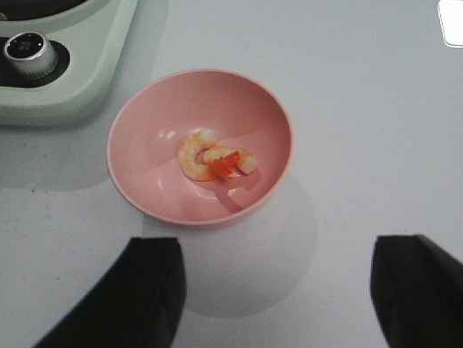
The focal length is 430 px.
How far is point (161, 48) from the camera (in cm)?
44.3
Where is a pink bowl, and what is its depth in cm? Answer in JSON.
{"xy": [224, 102], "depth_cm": 36.1}
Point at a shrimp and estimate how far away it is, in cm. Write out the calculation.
Position in the image: (203, 139)
Opposite edges: (196, 132), (197, 180)
Apparent size = √((197 - 196)² + (180 - 132)²) = 48 px
Physical size ≈ 4.1 cm
Depth = focal length · physical size / apparent size = 430 · 4.1 / 48 = 36.7 cm
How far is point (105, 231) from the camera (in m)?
0.339
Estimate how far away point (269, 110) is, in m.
0.344
